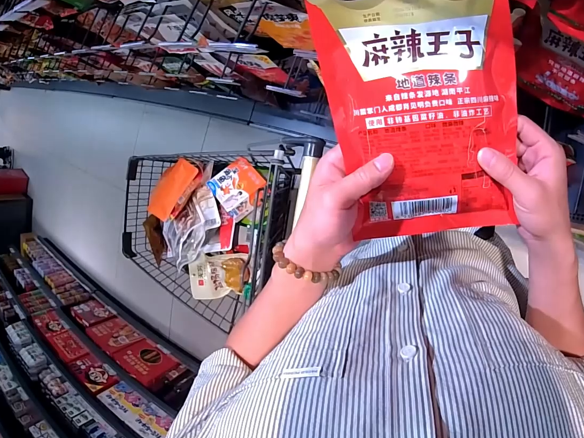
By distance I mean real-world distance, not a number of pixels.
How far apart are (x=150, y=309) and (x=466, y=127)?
7.319ft

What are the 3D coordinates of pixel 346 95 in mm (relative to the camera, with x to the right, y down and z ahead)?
(45, -107, 267)

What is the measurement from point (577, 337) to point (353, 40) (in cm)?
41.0

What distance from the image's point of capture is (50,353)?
1456 mm

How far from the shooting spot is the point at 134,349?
68.21 inches

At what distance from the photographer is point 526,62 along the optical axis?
52.2 cm

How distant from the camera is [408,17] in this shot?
22.7 cm

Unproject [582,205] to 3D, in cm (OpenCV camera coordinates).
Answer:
(64.8, -3.5, 52.3)

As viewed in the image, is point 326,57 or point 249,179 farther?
point 249,179

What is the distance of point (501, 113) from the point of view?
23.9 centimetres

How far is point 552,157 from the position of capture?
22.7 centimetres

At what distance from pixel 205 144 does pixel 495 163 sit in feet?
5.46

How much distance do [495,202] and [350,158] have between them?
150mm

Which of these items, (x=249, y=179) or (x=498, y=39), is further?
(x=249, y=179)

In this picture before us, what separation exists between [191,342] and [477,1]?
2.08m

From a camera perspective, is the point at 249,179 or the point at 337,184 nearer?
the point at 337,184

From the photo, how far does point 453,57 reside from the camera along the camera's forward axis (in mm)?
231

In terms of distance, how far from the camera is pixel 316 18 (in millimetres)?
244

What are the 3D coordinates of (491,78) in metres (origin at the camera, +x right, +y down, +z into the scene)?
(0.170, -0.125, 0.228)

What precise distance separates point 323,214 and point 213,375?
21.9cm

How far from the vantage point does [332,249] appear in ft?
1.05
